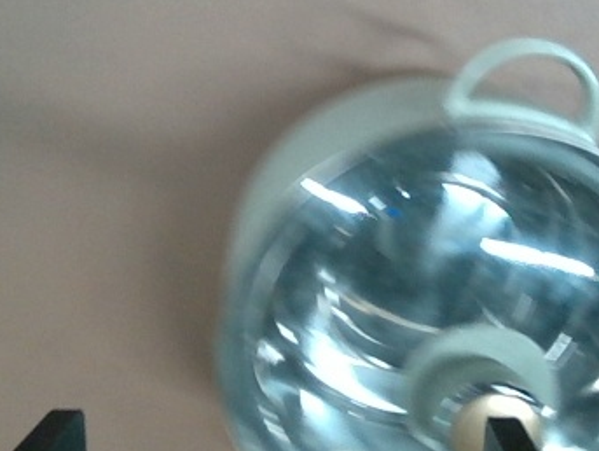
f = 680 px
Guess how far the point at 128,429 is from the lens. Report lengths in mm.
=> 504 millimetres.
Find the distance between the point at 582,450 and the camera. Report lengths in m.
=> 0.374 metres.
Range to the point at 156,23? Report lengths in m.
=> 0.405 metres.
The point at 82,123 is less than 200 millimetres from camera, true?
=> No.
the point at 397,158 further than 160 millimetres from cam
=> Yes.
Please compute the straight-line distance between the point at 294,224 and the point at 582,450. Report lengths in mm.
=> 212 millimetres.
